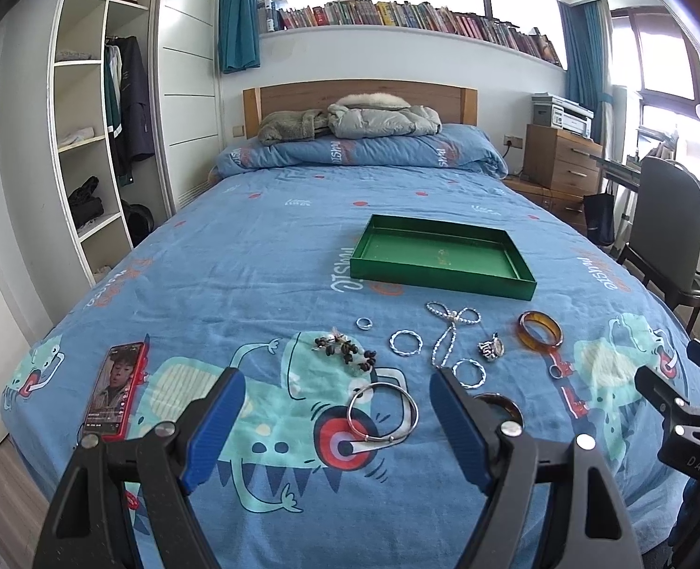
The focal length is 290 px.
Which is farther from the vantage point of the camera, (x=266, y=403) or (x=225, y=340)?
(x=225, y=340)

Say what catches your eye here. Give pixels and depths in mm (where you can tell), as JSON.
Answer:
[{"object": "wardrobe", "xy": [93, 130]}, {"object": "empty green tray", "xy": [440, 283], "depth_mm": 423}, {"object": "silver bangle", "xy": [383, 412]}, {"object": "watch", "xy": [492, 347], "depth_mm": 319}, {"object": "bead necklace", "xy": [450, 332]}, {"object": "amber bangle", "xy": [540, 330]}]

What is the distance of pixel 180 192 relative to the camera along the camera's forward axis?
1.360 metres

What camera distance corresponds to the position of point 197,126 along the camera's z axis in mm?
1425

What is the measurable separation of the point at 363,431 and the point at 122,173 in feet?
4.851

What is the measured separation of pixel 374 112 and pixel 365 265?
123.4 centimetres

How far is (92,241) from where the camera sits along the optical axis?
1002mm

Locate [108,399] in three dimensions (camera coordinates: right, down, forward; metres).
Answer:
(-0.308, 0.145, 0.250)

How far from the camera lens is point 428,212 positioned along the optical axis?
0.752 metres

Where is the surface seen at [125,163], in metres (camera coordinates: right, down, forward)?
(-1.064, -0.592, 0.980)

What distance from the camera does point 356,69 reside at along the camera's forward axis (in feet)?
4.999

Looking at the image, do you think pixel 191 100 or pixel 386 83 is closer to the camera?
pixel 191 100

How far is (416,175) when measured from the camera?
46.15 inches

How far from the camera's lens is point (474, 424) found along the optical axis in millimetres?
75

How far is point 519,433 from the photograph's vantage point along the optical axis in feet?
0.216

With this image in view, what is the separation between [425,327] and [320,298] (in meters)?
0.153

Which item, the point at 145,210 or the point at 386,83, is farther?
the point at 386,83

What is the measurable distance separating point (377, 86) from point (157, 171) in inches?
56.15
